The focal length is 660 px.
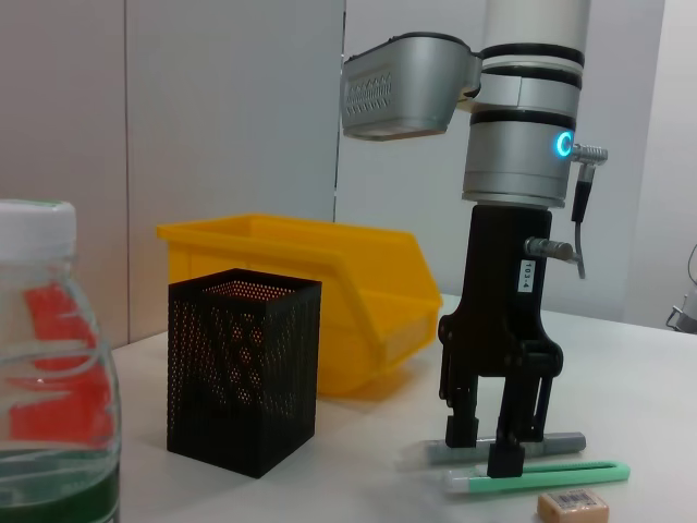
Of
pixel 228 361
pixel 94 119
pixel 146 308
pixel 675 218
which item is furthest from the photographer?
pixel 675 218

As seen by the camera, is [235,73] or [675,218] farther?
[675,218]

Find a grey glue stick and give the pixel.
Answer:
[549, 444]

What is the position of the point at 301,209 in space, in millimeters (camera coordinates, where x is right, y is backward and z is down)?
(-53, -876, -72)

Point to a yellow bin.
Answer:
[328,289]

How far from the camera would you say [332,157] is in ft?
3.055

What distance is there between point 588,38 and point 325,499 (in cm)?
63.9

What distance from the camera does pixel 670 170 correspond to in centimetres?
187.4

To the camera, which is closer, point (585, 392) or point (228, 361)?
point (228, 361)

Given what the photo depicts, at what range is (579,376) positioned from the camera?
0.605m

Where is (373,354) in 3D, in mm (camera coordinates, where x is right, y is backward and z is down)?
(24, -492, 67)

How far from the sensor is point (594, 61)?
0.784 m

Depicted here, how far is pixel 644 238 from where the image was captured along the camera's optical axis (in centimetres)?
193.4

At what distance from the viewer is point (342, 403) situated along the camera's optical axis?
0.516 meters

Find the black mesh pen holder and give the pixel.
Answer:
(243,371)

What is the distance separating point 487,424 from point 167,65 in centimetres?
42.6

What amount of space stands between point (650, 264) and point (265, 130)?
5.027 feet

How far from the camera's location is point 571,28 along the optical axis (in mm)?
319

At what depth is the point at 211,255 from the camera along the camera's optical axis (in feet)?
1.784

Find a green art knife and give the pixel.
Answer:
(555,476)

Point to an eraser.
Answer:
[572, 503]

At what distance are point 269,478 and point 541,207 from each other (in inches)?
8.80
